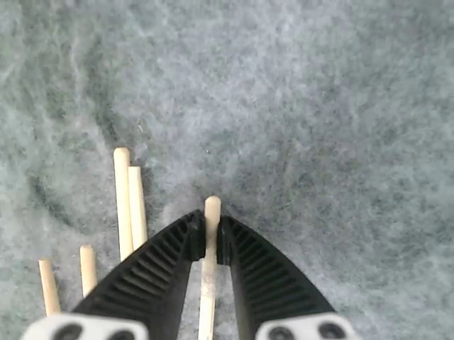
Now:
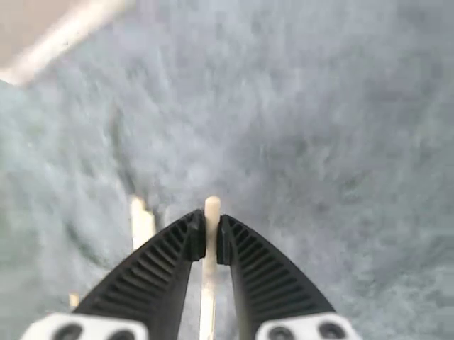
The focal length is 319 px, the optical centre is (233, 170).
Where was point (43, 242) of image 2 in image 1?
[5, 200]
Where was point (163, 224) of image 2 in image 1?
[152, 181]
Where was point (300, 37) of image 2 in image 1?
out of view
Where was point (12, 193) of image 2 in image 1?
out of view
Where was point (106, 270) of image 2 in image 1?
[82, 234]
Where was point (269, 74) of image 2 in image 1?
out of view
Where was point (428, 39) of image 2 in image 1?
out of view
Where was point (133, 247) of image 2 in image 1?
[116, 207]
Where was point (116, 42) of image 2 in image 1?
out of view
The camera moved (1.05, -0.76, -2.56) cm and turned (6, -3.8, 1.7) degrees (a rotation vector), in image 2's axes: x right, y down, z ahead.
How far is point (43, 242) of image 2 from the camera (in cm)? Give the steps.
In image 1: (5, 200)
Lens distortion: small
Without the rotation = (5, 200) rotated by (-6, 3.8, -1.7) degrees = (34, 238)
Disparity in x = 34 − 43 = -9 px, too small to triangulate
Depth ≈ 18.0 cm
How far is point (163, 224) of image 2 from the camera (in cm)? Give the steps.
In image 1: (152, 181)
Lens distortion: small
Without the rotation = (152, 181) rotated by (-6, 3.8, -1.7) degrees = (174, 216)
Disparity in x = 174 − 163 = 11 px
Pixels from centre = 174 − 233 = -59 px
Depth = (focal length × move right − pixels from centre × move ahead) ÷ disparity = (319 × 1.05 − (-59) × (-2.56)) ÷ 11 = (334.95 − 151.04) ÷ 11 = 183.91 ÷ 11 = 16.7 cm
